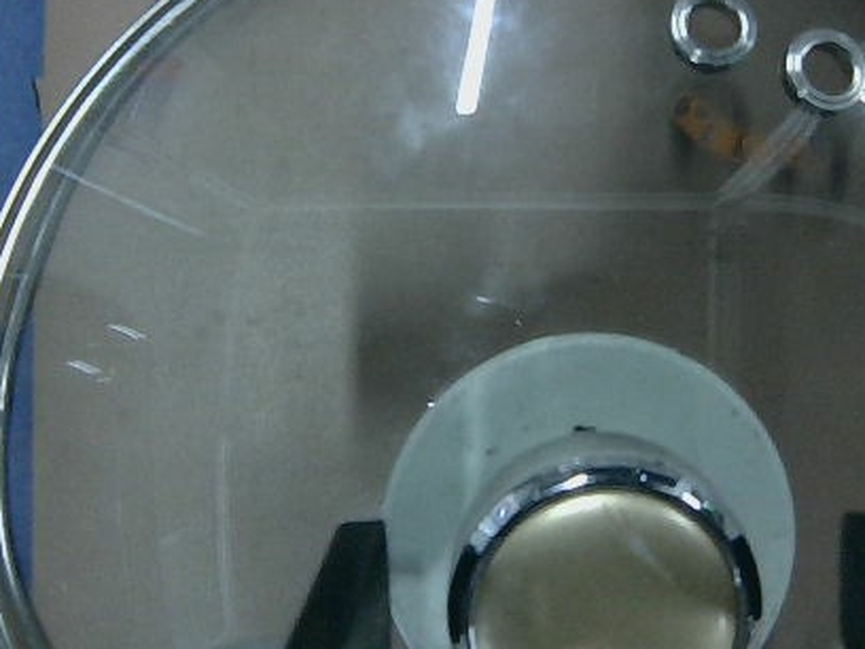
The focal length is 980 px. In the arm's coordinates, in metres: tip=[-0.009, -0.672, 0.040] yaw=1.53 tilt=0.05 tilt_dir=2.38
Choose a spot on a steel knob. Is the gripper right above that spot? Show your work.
Steel knob: at (596, 592)
Spot straight below the gripper: (609, 563)
Error right in the picture ≈ -0.004 m
Error up in the picture ≈ 0.006 m, after correcting for the viewing angle (in raw pixels, the point is below the landing spot)
Picture right, in the arm's axes = (cos(yaw), sin(yaw)) = (cos(1.53), sin(1.53)) = (0.041, 0.999)
Picture up, in the arm's axes = (-sin(yaw), cos(yaw)) = (-0.999, 0.041)
Move = error right × picture right + error up × picture up = -0.004 × (0.041, 0.999) + 0.006 × (-0.999, 0.041) = (-0.006, -0.004) m
Target = tip + move = (-0.009, -0.672) + (-0.006, -0.004) = (-0.015, -0.676) m
Length of the move = √((-0.006)² + (-0.004)²) = 0.007 m
Lined up (within 0.02 m)? 0.007 < 0.02, so yes
